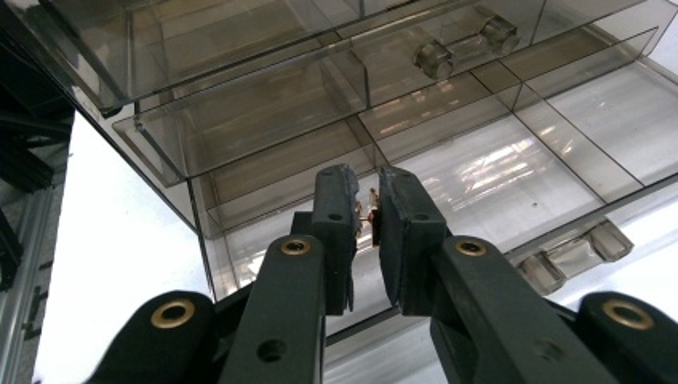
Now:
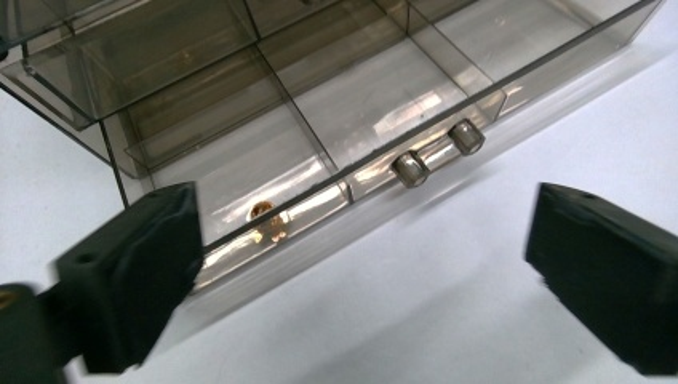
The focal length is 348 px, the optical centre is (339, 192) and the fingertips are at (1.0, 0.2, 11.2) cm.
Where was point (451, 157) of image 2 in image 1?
[591, 264]
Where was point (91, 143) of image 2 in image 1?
[177, 201]
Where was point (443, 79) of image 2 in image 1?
[556, 163]
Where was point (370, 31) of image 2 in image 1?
[472, 107]
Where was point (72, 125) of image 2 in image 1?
[162, 181]
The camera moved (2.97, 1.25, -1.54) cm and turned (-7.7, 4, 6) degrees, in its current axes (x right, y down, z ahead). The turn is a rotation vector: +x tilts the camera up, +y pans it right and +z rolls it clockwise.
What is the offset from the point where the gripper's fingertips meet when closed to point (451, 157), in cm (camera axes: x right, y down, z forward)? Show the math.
Same point in image 1: (591, 264)
Lens distortion: small
Without the rotation = (591, 264) rotated by (7.7, -4, -6) degrees = (556, 190)
Parallax in x = 556 - 451 = 105 px
Pixels from centre = 556 - 339 = 217 px
Depth = (focal length * move right - pixels from centre * move ahead) / parallax = (348 * 2.97 - 217 * (-1.54)) / 105 = (1033.56 - (-334.18)) / 105 = 1367.74 / 105 = 13.0 cm
Right of the camera = (x - centre x) * depth / focal length = (451 - 339) * 13.0 / 348 = 4.2 cm
Down from the camera = (y - centre y) * depth / focal length = (157 - 192) * 13.0 / 348 = -1.3 cm
Offset = (right, down, depth) - fingertips = (4.2, -1.3, 13.0) - (1.0, 0.2, 11.2) = (3.2, -1.5, 1.8) cm
Between the fingers? no
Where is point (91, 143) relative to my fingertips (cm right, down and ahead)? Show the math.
Same point in image 1: (177, 201)
Lens distortion: small
Without the rotation = (177, 201) rotated by (7.7, -4, -6) degrees = (145, 173)
Parallax in x = 145 - 91 = 54 px
Pixels from centre = 145 - 339 = -194 px
Depth = (focal length * move right - pixels from centre * move ahead) / parallax = (348 * 2.97 - (-194) * (-1.54)) / 54 = (1033.56 - 298.76) / 54 = 734.8 / 54 = 13.6 cm
Right of the camera = (x - centre x) * depth / focal length = (91 - 339) * 13.6 / 348 = -9.7 cm
Down from the camera = (y - centre y) * depth / focal length = (143 - 192) * 13.6 / 348 = -1.9 cm
Offset = (right, down, depth) - fingertips = (-9.7, -1.9, 13.6) - (1.0, 0.2, 11.2) = (-10.7, -2.1, 2.4) cm
Between the fingers? no
